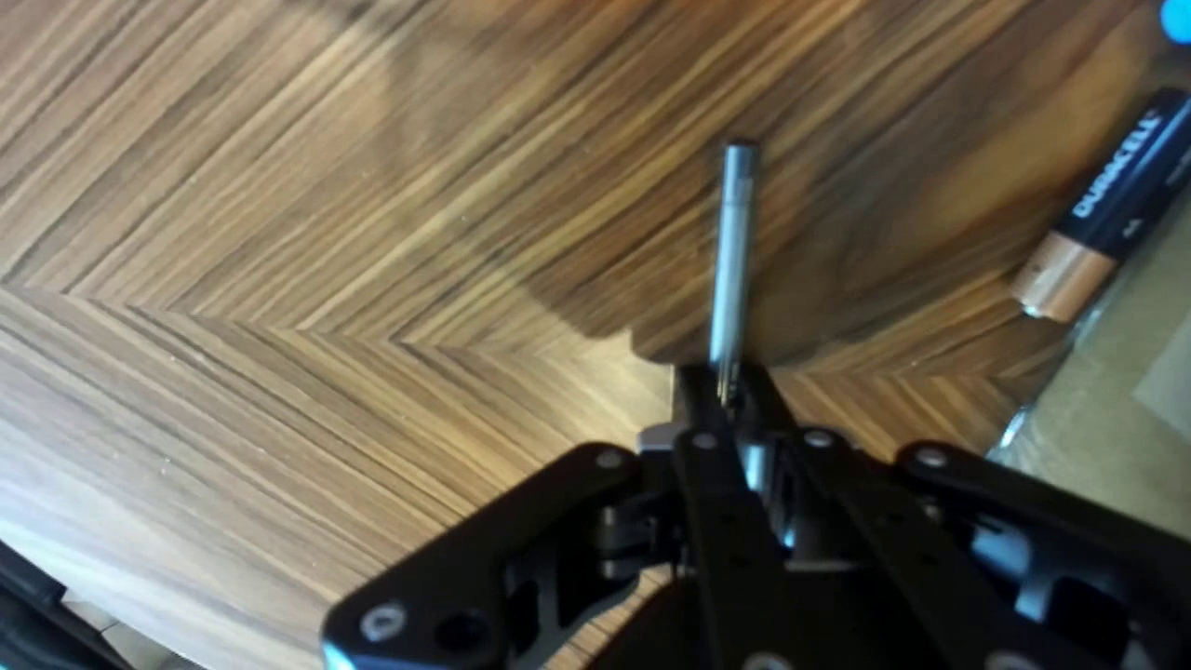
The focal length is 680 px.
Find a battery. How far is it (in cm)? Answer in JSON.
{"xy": [1102, 210], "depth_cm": 13.8}
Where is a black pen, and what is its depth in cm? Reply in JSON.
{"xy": [733, 252], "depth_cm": 14.9}
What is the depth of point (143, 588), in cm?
20.1
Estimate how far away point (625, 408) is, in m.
0.171
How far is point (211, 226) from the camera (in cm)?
15.2
